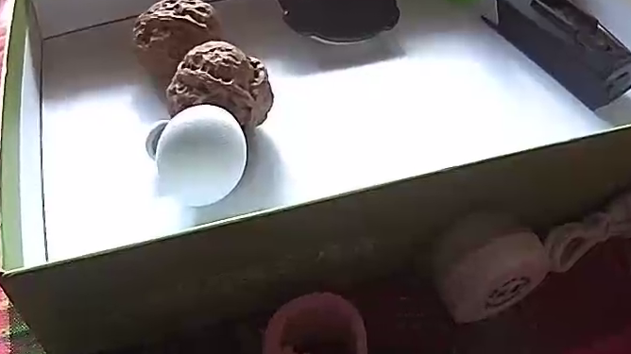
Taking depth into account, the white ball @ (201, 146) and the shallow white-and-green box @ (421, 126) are 7 centimeters apart.
